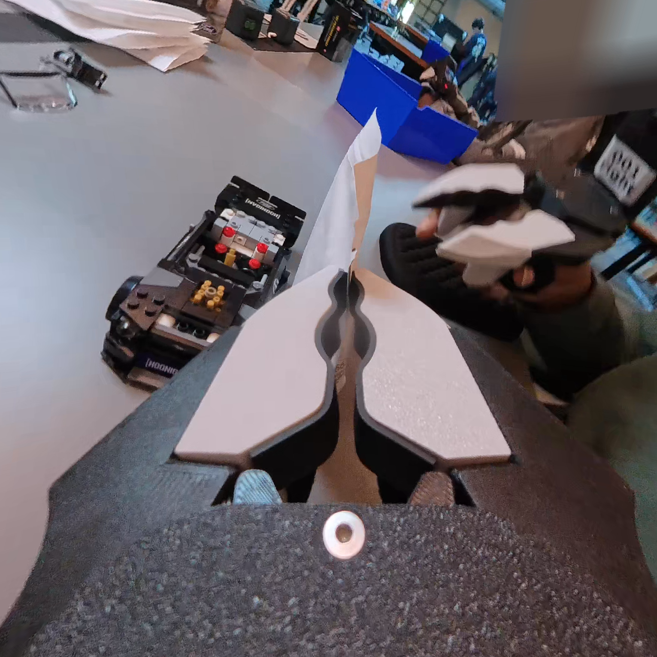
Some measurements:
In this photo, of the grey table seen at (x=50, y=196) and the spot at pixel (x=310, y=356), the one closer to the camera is the spot at pixel (x=310, y=356).
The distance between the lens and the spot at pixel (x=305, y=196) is 36.2 cm.
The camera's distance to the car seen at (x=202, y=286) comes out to 18.5 cm.
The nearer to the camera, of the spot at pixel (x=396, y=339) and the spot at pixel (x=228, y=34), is the spot at pixel (x=396, y=339).
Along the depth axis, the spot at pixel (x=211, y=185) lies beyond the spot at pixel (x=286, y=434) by 23.0 cm.
